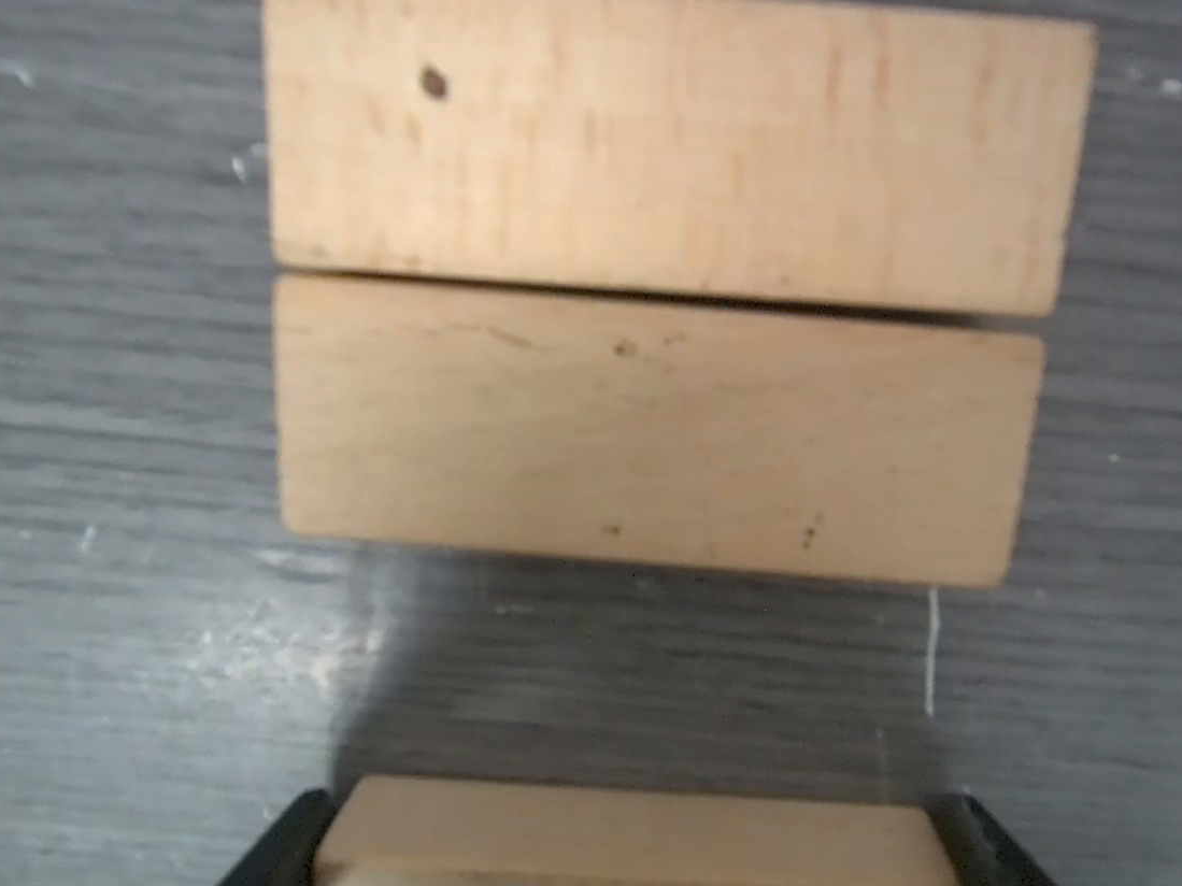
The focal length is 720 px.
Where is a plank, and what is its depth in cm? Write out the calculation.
Position in the image: (522, 132)
Edge pixels: (269, 114), (1076, 169)
Apparent size = sqrt((1076 - 269)^2 + (169 - 114)^2) = 809 px
Actual size: about 7.4 cm
Depth = focal length * actual size / apparent size = 720 * 7.4 / 809 = 6.6 cm
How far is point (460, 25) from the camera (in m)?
0.064
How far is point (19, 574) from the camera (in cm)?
8.9
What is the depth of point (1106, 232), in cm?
8.1
